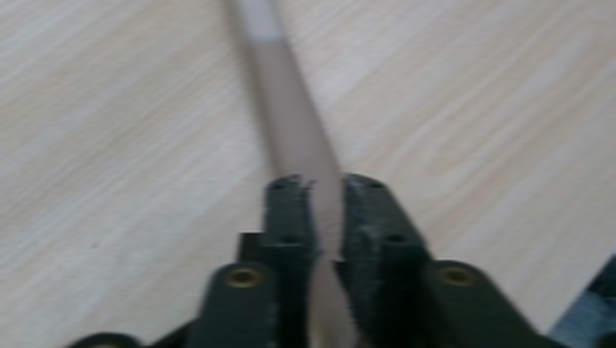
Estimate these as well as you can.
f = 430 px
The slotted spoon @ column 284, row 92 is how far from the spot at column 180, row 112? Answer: 1.5 inches
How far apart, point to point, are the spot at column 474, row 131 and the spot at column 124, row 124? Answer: 5.1 inches
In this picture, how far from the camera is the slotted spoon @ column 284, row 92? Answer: 6.0 inches
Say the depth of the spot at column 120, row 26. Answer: 6.3 inches
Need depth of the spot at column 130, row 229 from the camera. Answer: 5.5 inches
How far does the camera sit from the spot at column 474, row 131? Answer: 6.5 inches
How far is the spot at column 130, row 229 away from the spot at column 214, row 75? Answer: 2.5 inches
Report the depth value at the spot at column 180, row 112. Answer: 6.0 inches
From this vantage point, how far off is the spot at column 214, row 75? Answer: 6.2 inches
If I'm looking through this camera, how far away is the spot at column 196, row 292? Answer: 5.4 inches
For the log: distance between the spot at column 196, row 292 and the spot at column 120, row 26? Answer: 4.1 inches
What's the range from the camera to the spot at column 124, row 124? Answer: 5.9 inches
